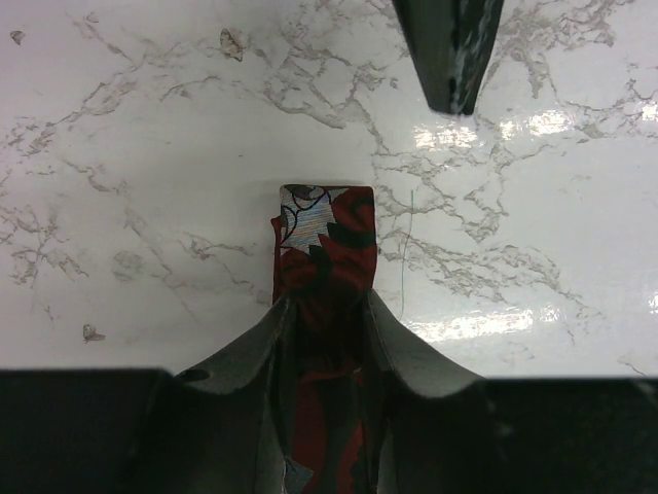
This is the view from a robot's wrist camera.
In this picture, how far from the camera is pixel column 82, row 67? Use centimetres.
15.5 centimeters.

Where along the depth axis is pixel column 389, row 36, counting from the camera? Use centimetres.
15.4 centimeters.

How far is pixel column 596, row 291 from pixel column 389, row 36? Use centimetres.
13.2 centimeters.

I need to know if pixel column 625, row 234 is closer than 8 centimeters to the camera.
Nope.

Depth to pixel column 596, row 291, please. Use centimetres.
16.3 centimeters.

Say the depth of pixel column 4, row 366. Use centimetres.
16.4 centimeters.

How far is pixel column 178, row 286 from me, looking through this camera? Use centimetres.
16.2 centimeters.

